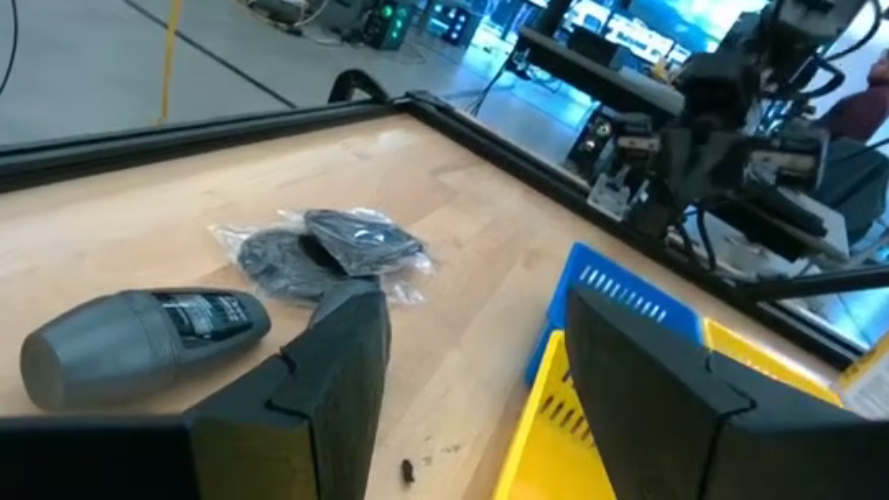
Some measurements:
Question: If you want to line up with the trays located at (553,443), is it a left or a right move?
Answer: right

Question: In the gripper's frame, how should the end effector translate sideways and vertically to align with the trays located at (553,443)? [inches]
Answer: right: 2.6 / down: 7.1

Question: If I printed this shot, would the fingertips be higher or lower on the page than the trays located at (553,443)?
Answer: higher

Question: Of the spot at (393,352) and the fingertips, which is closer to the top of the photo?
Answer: the fingertips

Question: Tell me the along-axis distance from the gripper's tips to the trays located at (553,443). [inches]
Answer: 5.9

